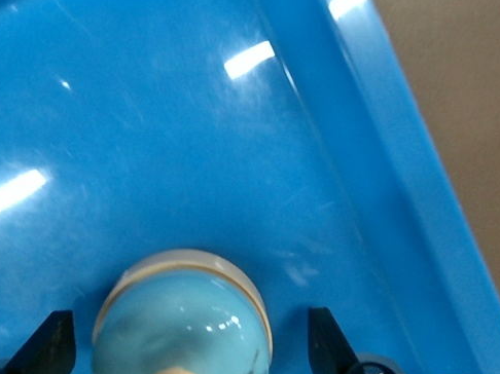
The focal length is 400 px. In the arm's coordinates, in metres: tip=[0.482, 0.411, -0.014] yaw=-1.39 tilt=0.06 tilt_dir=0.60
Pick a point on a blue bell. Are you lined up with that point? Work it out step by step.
Blue bell: pixel (183, 330)
Going straight down, the gripper lands at: (191, 316)
Gap right in the image ≈ 0.002 m
Gap up in the image ≈ 0.016 m, after correcting for the viewing angle (in raw pixels, the point is below the landing spot)
Image right, in the arm's axes = (cos(yaw), sin(yaw)) = (cos(-1.39), sin(-1.39)) = (0.180, -0.984)
Image up, in the arm's axes = (-sin(yaw), cos(yaw)) = (0.984, 0.180)
Move = gap right × image right + gap up × image up = 0.002 × (0.180, -0.984) + 0.016 × (0.984, 0.180) = (0.016, 0.001) m
New position = tip + move = (0.482, 0.411) + (0.016, 0.001) = (0.498, 0.412) m
Length of the move = √(0.016² + 0.001²) = 0.016 m
Lined up (within 0.02 m)? 0.016 < 0.02, so yes
